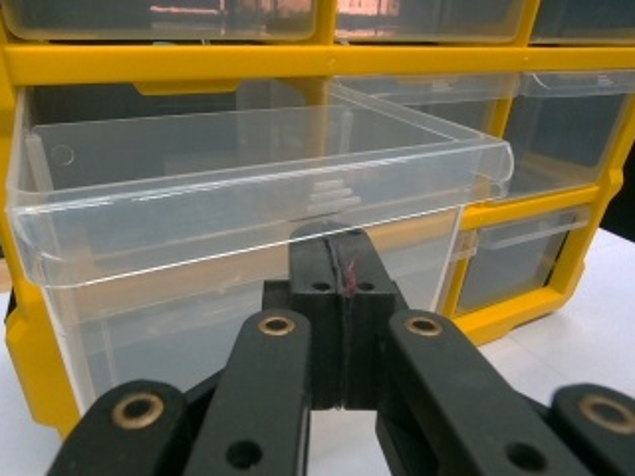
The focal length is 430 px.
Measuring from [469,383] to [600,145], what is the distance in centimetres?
31.8

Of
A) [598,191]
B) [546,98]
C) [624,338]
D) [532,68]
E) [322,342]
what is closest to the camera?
[322,342]

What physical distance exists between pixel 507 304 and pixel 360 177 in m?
0.302

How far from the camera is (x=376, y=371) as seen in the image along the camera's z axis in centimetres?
8.6

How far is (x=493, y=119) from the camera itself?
254 millimetres

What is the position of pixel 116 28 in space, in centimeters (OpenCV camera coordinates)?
(-7.0, -7.2, 14.3)

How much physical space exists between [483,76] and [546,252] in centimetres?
19.2

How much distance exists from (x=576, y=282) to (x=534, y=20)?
0.236 m

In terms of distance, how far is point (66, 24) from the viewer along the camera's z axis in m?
0.136

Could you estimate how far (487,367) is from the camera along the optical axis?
6.6cm

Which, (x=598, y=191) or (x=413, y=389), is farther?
(x=598, y=191)

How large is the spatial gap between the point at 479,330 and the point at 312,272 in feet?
0.912

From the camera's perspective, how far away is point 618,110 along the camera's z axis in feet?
0.998

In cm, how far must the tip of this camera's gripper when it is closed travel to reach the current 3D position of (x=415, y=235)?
6.0

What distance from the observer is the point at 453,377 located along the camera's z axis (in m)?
0.063

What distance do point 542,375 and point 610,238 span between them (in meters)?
0.294

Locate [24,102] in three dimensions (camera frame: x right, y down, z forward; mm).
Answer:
(-98, -46, 136)

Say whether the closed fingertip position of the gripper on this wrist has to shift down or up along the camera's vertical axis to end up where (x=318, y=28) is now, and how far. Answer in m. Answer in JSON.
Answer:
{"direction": "up", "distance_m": 0.094}

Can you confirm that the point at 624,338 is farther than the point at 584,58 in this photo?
Yes

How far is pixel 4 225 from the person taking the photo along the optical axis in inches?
5.66

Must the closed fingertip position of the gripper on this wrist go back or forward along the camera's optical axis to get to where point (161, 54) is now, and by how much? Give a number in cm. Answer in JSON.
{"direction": "forward", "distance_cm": 3.5}

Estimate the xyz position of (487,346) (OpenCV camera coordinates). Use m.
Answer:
(0.133, 0.085, 0.350)

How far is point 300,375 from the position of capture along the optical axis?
62 millimetres

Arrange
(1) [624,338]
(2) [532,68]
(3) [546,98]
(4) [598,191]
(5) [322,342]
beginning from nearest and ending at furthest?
1. (5) [322,342]
2. (2) [532,68]
3. (3) [546,98]
4. (4) [598,191]
5. (1) [624,338]

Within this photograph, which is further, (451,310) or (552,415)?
(451,310)

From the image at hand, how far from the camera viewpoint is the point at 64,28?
136 mm

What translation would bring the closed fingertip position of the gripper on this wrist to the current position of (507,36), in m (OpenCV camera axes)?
(0.098, -0.112, 0.117)
